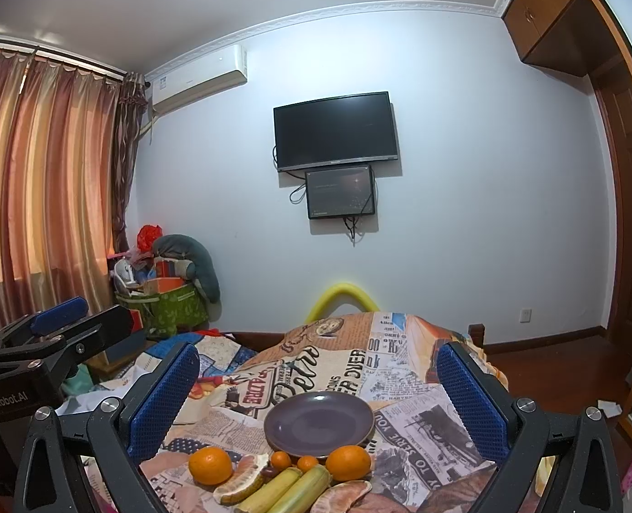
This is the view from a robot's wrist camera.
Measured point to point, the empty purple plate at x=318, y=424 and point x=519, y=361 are 1.67 m apart.
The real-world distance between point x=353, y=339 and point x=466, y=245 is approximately 1.13 m.
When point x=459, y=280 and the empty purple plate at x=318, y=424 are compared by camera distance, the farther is point x=459, y=280.
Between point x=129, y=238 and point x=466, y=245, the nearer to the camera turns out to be point x=466, y=245.
